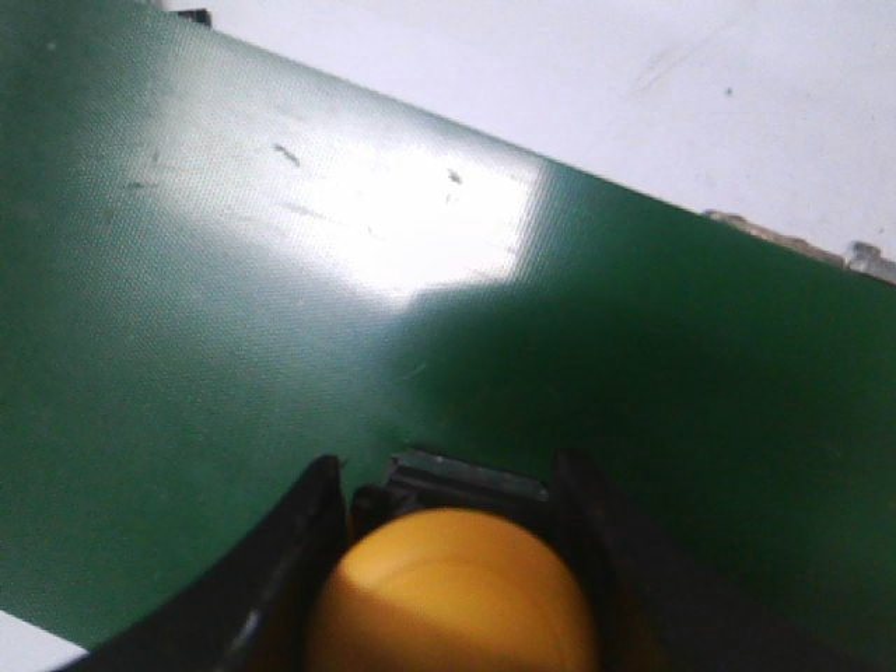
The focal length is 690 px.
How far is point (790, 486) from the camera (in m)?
0.158
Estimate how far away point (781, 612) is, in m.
0.158
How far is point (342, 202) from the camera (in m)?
0.164
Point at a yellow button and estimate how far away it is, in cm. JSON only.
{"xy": [450, 588], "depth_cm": 8.3}
